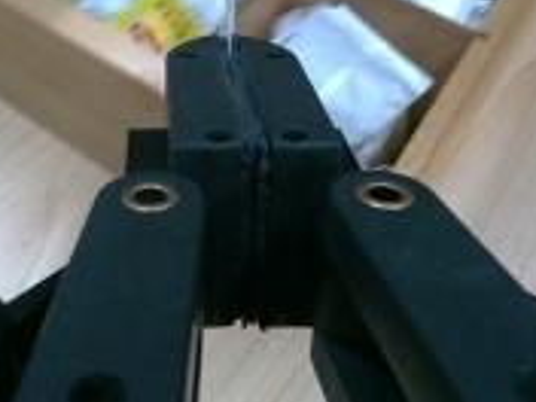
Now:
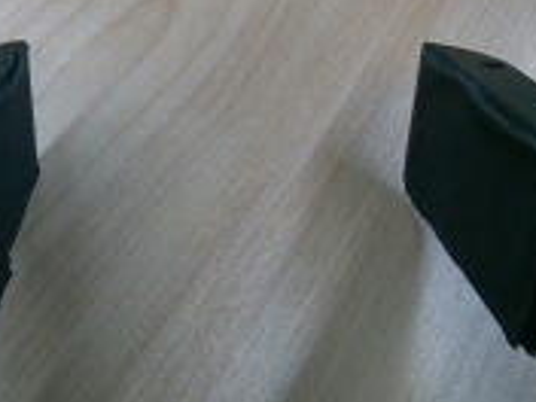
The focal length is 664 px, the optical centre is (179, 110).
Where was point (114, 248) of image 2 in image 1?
out of view
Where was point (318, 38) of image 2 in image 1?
out of view
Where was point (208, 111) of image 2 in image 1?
out of view
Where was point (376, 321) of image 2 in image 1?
out of view
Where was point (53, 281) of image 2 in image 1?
out of view
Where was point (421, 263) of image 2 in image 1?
out of view
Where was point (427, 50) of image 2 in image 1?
on the gripper
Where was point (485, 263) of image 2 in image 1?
on the gripper
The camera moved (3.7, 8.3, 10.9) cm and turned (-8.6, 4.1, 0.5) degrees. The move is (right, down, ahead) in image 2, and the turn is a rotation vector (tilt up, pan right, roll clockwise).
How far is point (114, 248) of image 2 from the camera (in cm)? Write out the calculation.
Same point in image 1: out of view, so can't triangulate
Depth by eye ≈ 10.0 cm
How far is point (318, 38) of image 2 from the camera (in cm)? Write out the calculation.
Same point in image 1: out of view, so can't triangulate
Depth by eye ≈ 12.0 cm
